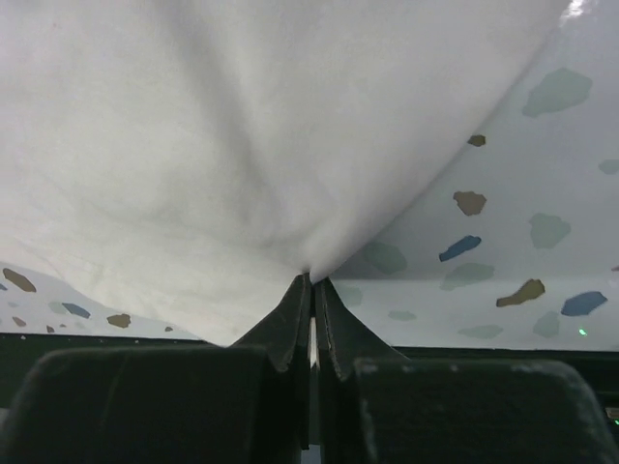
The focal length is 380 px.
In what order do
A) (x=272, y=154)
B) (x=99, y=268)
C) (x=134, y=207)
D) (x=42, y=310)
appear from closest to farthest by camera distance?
(x=272, y=154), (x=134, y=207), (x=99, y=268), (x=42, y=310)

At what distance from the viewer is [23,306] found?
22.1 cm

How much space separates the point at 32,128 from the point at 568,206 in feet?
0.59

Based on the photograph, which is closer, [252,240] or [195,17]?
[195,17]

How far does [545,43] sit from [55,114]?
0.480ft

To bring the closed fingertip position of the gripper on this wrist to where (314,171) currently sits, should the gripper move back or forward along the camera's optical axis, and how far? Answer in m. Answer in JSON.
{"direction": "back", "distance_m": 0.028}

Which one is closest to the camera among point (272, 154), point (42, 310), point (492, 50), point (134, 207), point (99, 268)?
point (492, 50)

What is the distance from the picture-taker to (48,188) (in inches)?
5.76

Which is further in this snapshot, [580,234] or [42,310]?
[42,310]

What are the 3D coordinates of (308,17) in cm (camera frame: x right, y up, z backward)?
(-0.2, 5.5, -9.4)

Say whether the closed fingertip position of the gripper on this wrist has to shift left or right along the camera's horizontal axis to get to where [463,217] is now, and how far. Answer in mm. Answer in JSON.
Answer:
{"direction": "right", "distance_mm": 49}

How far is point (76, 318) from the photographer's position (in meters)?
0.22

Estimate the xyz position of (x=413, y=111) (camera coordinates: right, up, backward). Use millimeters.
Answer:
(26, 34, -103)

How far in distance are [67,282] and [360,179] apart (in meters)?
0.16

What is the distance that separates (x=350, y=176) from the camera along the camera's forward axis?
0.393ft

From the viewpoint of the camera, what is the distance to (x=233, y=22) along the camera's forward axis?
97 mm

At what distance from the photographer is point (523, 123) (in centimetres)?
10.1

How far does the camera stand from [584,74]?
9.1 centimetres

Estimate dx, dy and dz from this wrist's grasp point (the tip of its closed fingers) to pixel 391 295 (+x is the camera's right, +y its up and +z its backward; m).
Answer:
(0.032, -0.006, -0.006)

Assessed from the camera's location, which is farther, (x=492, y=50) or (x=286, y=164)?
(x=286, y=164)

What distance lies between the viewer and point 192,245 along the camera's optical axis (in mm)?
153

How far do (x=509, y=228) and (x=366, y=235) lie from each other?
0.154ft

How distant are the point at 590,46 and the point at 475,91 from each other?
25 millimetres

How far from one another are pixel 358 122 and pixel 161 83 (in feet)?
0.20

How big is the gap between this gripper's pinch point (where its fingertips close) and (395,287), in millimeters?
33

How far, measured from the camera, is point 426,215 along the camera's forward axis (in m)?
0.13

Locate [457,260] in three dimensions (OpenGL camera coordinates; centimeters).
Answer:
(5.1, -0.8, -13.7)
